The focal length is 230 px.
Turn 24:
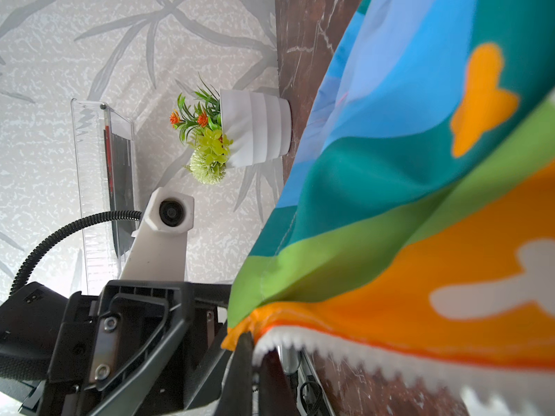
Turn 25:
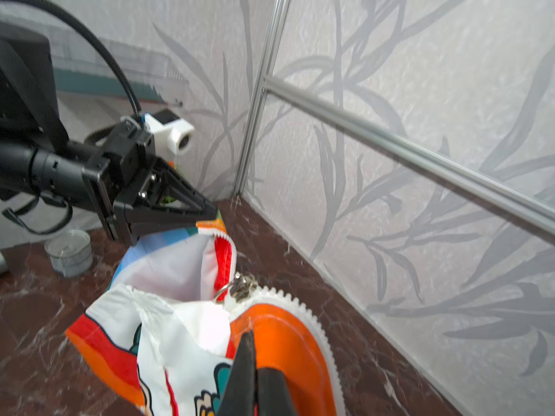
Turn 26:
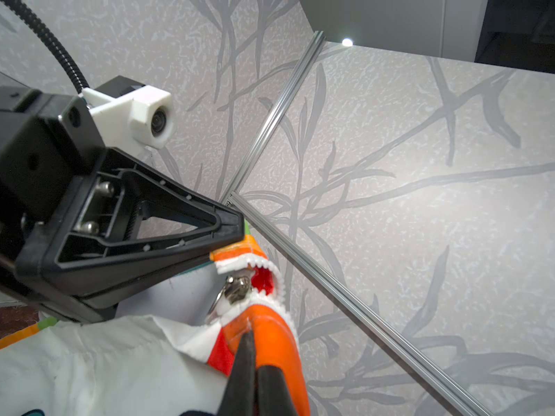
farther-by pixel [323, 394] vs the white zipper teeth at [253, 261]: 0.444 metres
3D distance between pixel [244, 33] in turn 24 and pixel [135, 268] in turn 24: 0.553 metres
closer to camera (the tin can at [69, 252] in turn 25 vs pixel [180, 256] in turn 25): pixel [180, 256] in turn 25
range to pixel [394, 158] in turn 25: 0.561 metres
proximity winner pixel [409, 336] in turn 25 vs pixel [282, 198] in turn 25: pixel [409, 336] in turn 25
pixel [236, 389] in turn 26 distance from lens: 0.064 metres
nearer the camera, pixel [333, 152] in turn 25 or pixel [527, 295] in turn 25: pixel [527, 295] in turn 25
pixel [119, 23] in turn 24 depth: 0.474 metres
